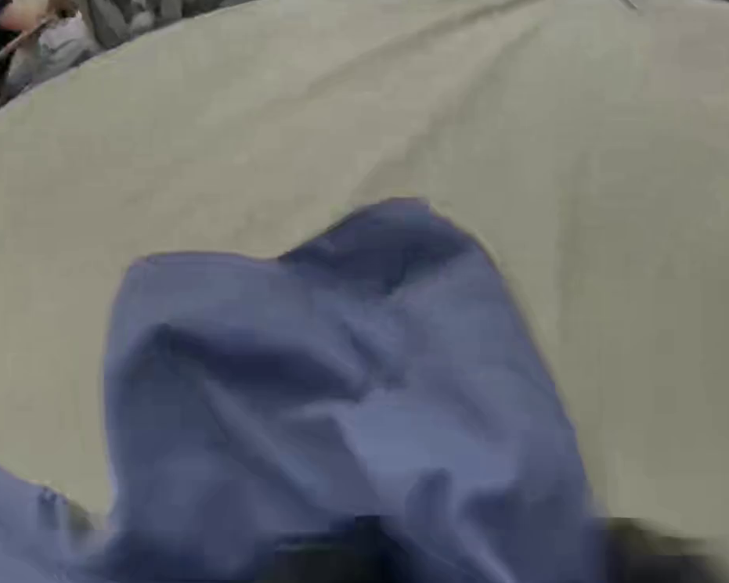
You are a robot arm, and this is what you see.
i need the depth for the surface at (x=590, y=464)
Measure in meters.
0.101m
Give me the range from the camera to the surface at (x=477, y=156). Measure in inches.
7.9in
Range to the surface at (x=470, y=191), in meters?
0.184m
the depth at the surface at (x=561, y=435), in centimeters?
9.4cm
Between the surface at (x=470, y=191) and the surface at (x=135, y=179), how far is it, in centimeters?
21.7cm
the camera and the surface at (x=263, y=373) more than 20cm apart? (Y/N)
N
